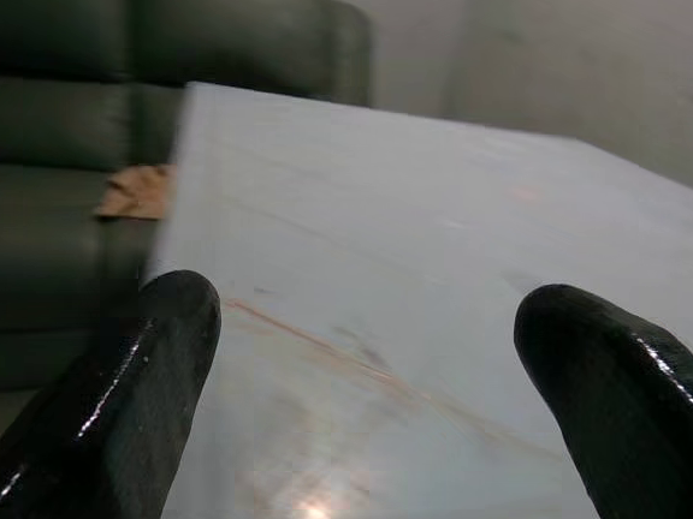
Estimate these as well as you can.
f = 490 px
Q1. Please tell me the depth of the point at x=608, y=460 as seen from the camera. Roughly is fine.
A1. 0.08 m

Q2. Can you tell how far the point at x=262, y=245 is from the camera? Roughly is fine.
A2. 0.35 m

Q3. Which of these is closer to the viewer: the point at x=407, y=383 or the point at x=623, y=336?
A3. the point at x=623, y=336

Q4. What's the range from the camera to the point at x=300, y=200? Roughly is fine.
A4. 0.43 m

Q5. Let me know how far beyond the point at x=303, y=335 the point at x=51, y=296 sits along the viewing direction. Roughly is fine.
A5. 0.60 m

